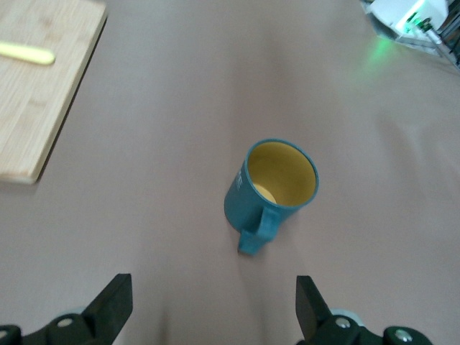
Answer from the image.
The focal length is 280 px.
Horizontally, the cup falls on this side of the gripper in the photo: right
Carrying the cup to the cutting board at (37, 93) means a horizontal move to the left in the frame.
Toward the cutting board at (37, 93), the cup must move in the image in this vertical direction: up.
